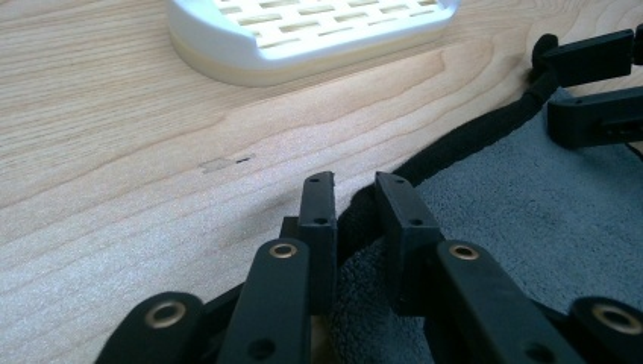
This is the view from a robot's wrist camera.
* **excess range of the point at <261, 166> relative to the point at <82, 343>:** 40mm
* **the point at <367, 244> depth from viewpoint:** 93mm
* **the point at <589, 185> z distance from camera:** 141mm
